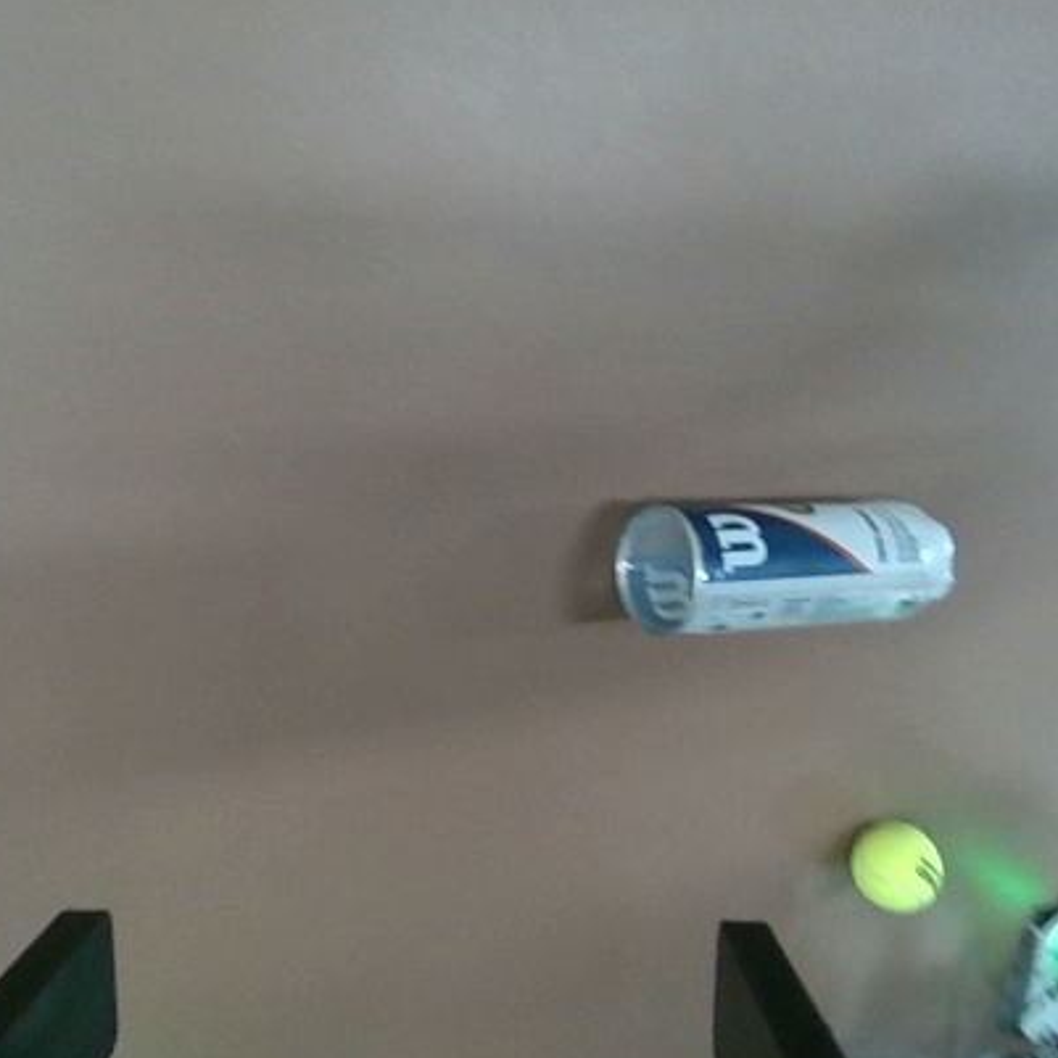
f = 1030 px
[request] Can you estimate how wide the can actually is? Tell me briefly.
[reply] The can: about 2.9 in.
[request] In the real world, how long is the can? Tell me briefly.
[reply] About 8.5 in.
